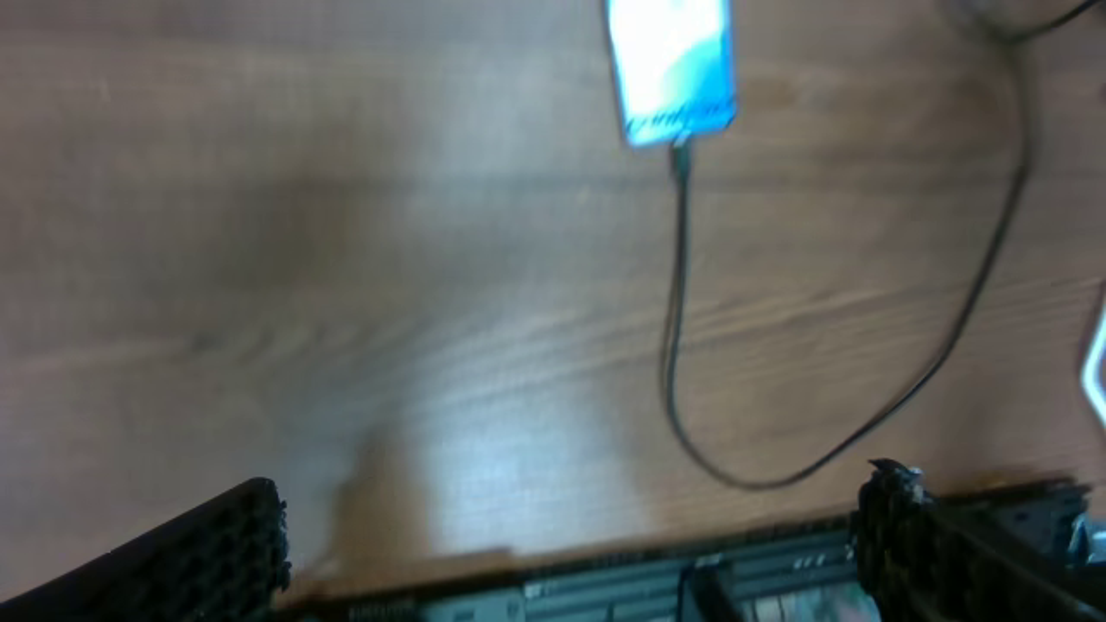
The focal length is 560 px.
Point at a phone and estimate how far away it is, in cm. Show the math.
Position in the image: (669, 33)
Edge pixels: (616, 74), (733, 59)
Apparent size = √((733 - 616)² + (74 - 59)²) = 118 px
Physical size ≈ 7.8 cm
Distance from the camera = focal length × physical size / apparent size = 560 × 7.8 / 118 = 37.0 cm
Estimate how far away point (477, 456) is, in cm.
40.5
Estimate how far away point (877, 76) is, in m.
0.394
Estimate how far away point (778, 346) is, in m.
0.435
